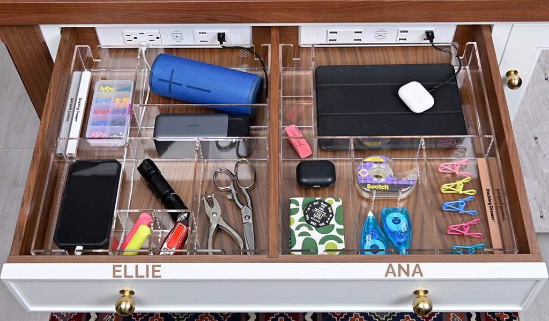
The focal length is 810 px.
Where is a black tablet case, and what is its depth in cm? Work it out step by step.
Position in the image: (383, 101)
Edges: (316, 98), (460, 104)
Size in pixels = √((460 − 316)² + (104 − 98)²) = 144 px
Real size ≈ 24.3 cm
Depth = focal length × real size / size in pixels = 810 × 24.3 / 144 = 136.7 cm
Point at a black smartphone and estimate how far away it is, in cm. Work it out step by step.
Position in the image: (88, 204)
Edges: (74, 247), (101, 160)
Size in pixels = √((101 − 74)² + (247 − 160)²) = 91 px
Real size ≈ 14.5 cm
Depth = focal length × real size / size in pixels = 810 × 14.5 / 91 = 129.1 cm
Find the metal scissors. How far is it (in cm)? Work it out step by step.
Position in the image: (236, 201)
Edges: (234, 165), (252, 253)
Size in pixels = √((252 − 234)² + (253 − 165)²) = 90 px
Real size ≈ 14.5 cm
Depth = focal length × real size / size in pixels = 810 × 14.5 / 90 = 130.5 cm
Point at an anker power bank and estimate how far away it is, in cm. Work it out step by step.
Position in the image: (195, 130)
Edges: (154, 137), (249, 121)
Size in pixels = √((249 − 154)² + (137 − 121)²) = 96 px
Real size ≈ 15.7 cm
Depth = focal length × real size / size in pixels = 810 × 15.7 / 96 = 132.5 cm
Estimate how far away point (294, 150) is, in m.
1.34
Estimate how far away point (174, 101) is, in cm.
141.0
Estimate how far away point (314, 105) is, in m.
1.39
